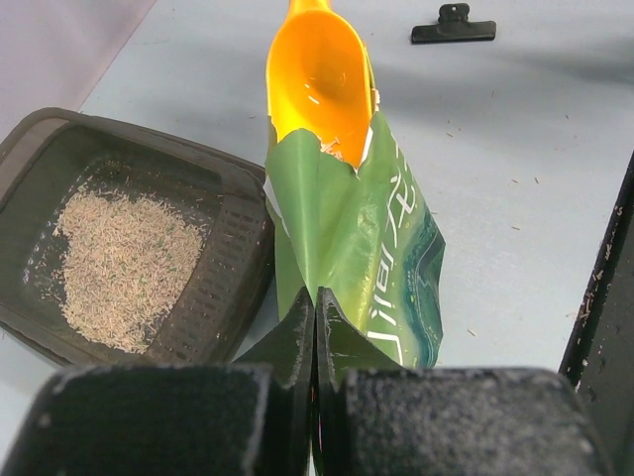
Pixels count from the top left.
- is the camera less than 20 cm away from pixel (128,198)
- No.
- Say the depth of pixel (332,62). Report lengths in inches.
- About 8.6 in.
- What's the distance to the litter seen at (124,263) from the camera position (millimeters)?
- About 465 mm.
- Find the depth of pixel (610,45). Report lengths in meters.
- About 0.442 m.
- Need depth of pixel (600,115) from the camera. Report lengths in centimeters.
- About 41.9 cm.
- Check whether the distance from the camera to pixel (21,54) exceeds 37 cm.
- Yes.
